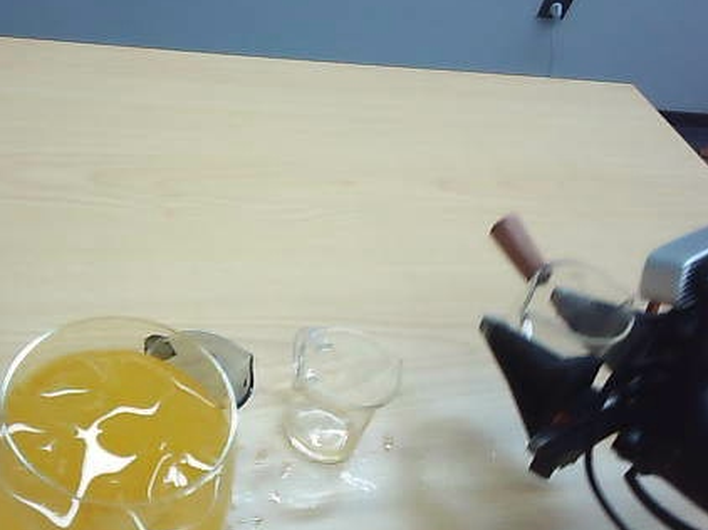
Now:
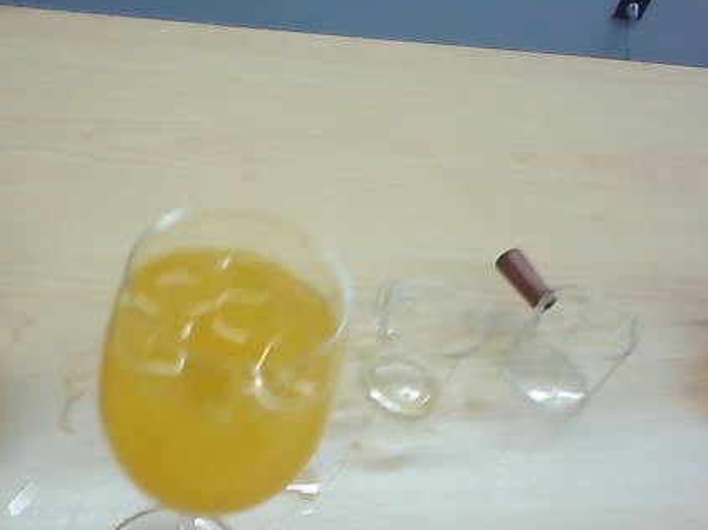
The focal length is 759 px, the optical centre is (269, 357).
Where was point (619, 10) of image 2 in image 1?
[543, 10]
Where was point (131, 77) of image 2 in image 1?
[44, 106]
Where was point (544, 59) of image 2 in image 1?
[462, 78]
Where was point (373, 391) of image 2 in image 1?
[292, 438]
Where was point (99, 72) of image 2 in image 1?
[10, 102]
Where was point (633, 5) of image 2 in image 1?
[556, 5]
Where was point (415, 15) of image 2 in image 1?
[344, 12]
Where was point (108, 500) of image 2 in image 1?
out of view
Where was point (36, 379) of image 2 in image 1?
out of view
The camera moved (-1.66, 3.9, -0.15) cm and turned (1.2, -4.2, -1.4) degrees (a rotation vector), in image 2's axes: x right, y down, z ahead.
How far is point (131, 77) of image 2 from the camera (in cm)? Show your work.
Match in image 1: (44, 106)
Lens distortion: small
With the camera's turn undone = (44, 106) rotated by (-1.2, 4.2, 1.4) degrees = (110, 123)
Disparity in y = 123 - 77 = 46 px
Pixels from centre = 123 - 357 = -234 px
Depth = (focal length * move down - pixels from centre * move ahead) / disparity = (759 * 3.9 - (-234) * (-0.15)) / 46 = (2960.1 - 35.1) / 46 = 2925 / 46 = 63.6 cm
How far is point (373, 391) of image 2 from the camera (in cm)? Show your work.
Match in image 1: (292, 438)
Lens distortion: small
With the camera's turn undone = (292, 438) rotated by (-1.2, 4.2, 1.4) degrees = (346, 456)
Disparity in y = 456 - 391 = 65 px
Pixels from centre = 456 - 357 = 99 px
Depth = (focal length * move down - pixels from centre * move ahead) / disparity = (759 * 3.9 - 99 * (-0.15)) / 65 = (2960.1 - (-14.85)) / 65 = 2974.95 / 65 = 45.8 cm
